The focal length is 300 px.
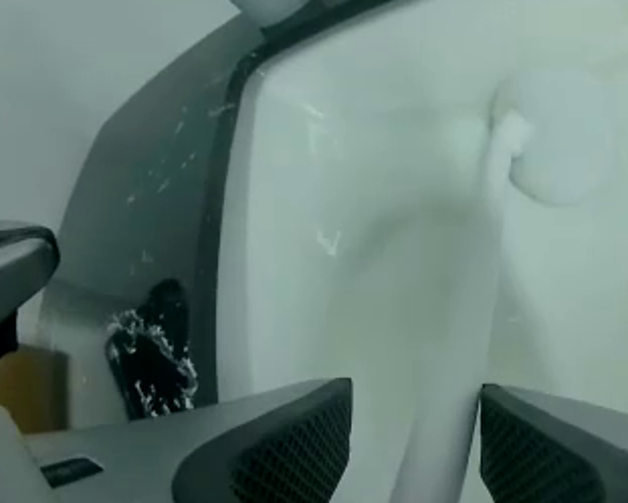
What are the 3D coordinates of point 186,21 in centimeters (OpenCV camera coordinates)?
(-15.3, -23.6, 28.7)

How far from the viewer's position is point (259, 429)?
0.071 m

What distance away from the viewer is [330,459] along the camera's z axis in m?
0.087

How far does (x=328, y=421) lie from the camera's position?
0.287 ft

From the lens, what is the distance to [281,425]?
0.242ft

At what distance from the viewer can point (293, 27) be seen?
0.714 feet

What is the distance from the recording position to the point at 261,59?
8.85 inches

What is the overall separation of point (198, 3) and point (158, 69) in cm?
10.2

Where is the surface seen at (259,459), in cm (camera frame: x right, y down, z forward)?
(-1.5, 4.6, 6.5)

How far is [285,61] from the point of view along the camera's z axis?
0.217 meters

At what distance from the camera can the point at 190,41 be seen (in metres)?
0.312

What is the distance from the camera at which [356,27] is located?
190 millimetres

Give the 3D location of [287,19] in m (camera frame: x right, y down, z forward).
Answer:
(-0.034, -0.193, 0.227)
